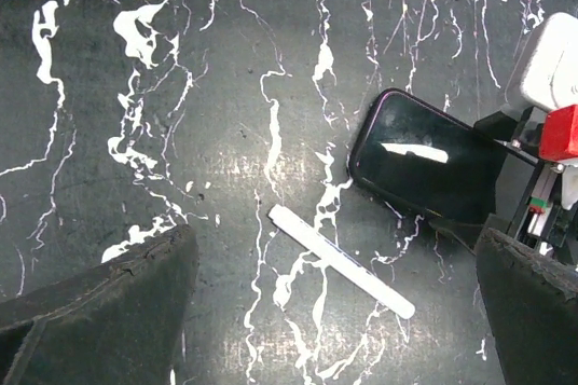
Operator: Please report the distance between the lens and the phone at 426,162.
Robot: about 34.0 cm
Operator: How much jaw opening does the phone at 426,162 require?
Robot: about 7.6 cm
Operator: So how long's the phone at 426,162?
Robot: about 11.6 cm
